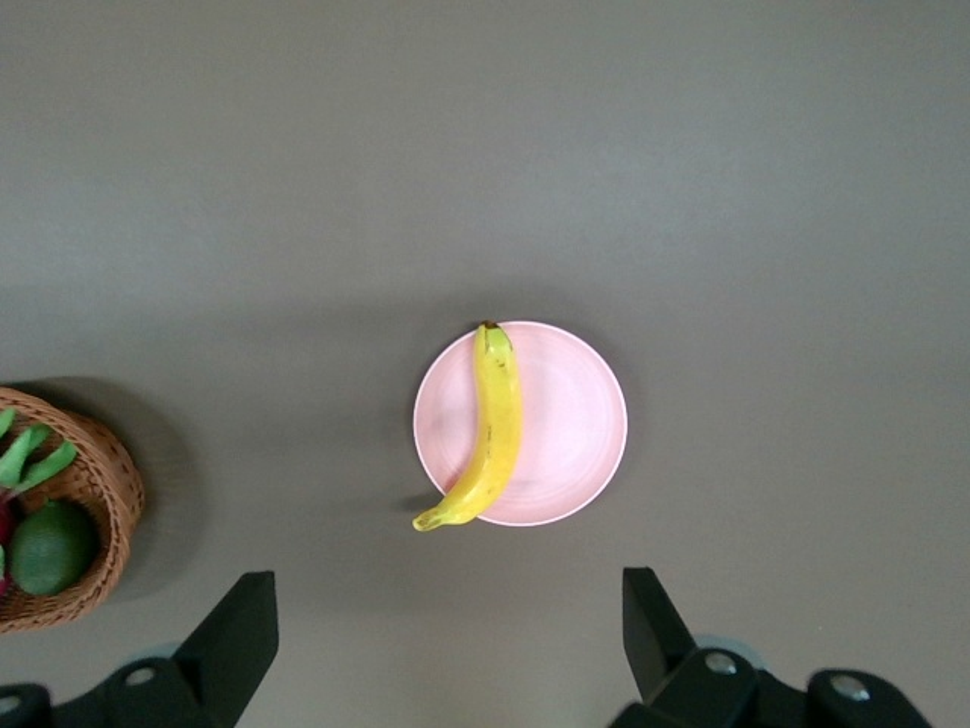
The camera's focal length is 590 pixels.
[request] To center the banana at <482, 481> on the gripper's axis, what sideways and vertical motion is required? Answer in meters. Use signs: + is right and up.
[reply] [0.009, -0.085]
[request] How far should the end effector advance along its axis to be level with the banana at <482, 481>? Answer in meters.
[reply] 0.355
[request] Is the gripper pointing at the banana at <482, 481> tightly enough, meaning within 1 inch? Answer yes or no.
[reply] No.
